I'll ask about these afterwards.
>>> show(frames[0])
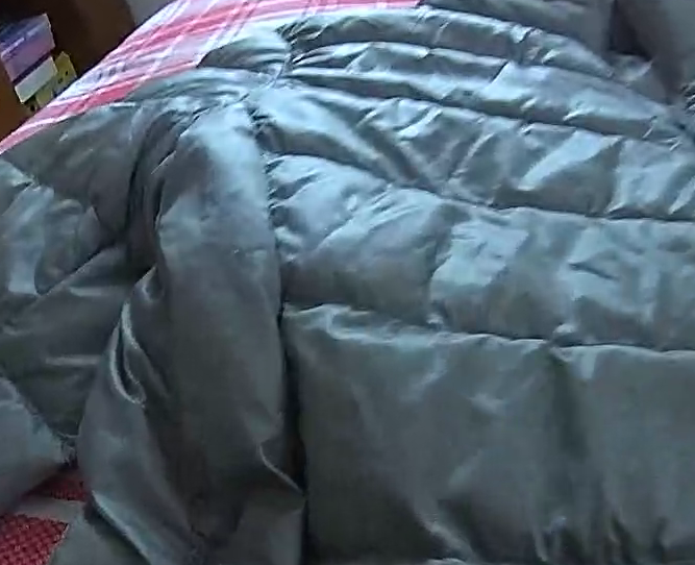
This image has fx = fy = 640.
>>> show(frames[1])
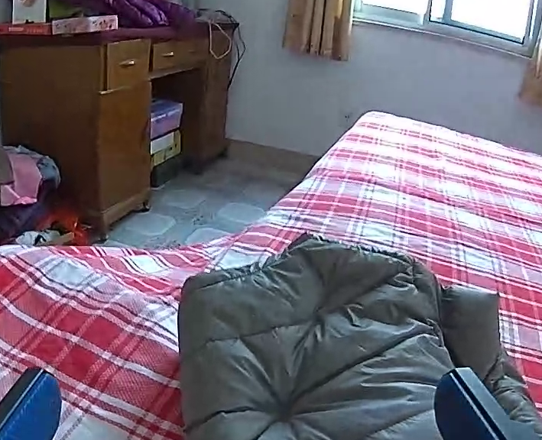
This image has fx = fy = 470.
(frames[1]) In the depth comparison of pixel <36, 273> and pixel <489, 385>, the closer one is pixel <489, 385>.
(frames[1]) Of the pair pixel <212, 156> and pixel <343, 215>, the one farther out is pixel <212, 156>.
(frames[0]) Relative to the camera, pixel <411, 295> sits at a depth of 152mm.
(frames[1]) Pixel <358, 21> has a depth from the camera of 2183mm.
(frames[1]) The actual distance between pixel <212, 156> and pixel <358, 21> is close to 1036mm.
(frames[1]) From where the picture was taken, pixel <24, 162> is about 1494mm away.
